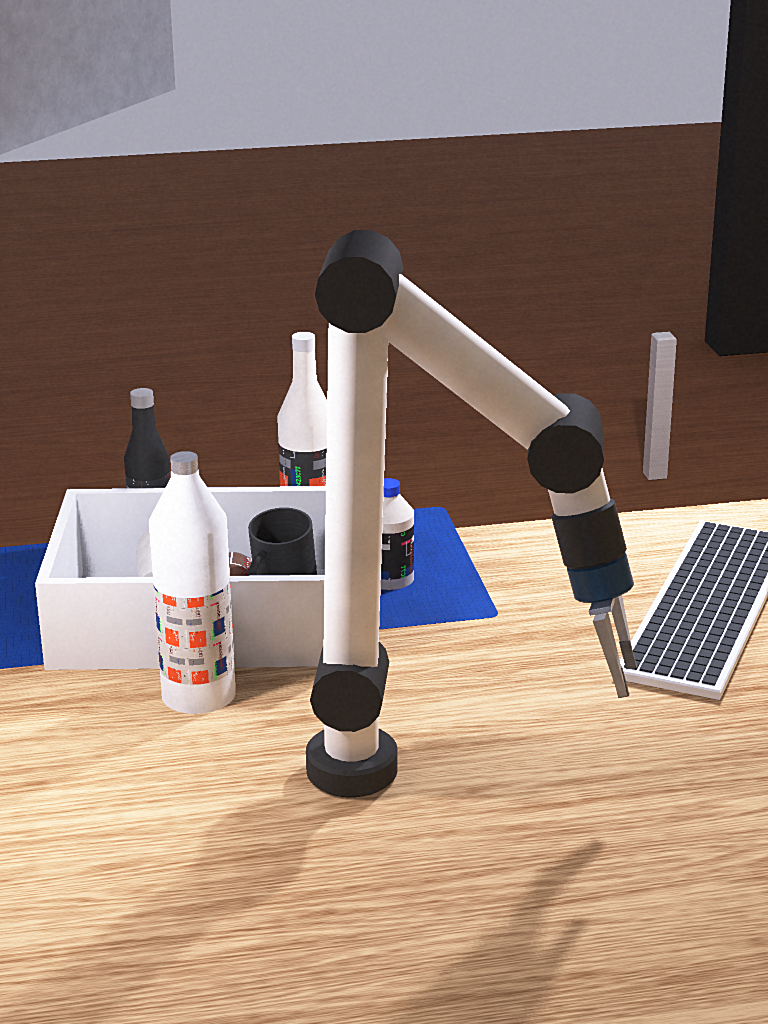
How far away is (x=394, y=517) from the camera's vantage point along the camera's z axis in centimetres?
233.0

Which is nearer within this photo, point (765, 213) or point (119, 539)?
point (119, 539)

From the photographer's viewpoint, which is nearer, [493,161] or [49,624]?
[49,624]

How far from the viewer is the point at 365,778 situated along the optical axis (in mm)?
1942

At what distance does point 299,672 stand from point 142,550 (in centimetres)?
28.6

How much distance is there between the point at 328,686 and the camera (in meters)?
1.899

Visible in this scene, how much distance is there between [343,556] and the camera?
6.049ft

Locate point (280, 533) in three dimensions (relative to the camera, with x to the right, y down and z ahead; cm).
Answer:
(-13.2, 2.7, 229.8)

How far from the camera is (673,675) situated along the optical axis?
2.143m

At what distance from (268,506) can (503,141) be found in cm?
459.6

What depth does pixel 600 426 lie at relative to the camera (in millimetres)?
1857

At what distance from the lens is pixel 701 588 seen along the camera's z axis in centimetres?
233.4

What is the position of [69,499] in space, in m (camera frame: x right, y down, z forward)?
(-0.411, -0.016, 2.348)

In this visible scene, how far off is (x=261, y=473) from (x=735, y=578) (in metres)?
1.915

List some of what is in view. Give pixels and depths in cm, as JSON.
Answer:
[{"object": "bottle", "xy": [192, 593], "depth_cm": 203.5}]

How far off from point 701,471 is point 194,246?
2135mm

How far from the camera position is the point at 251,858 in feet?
6.100

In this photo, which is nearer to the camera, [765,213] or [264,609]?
[264,609]
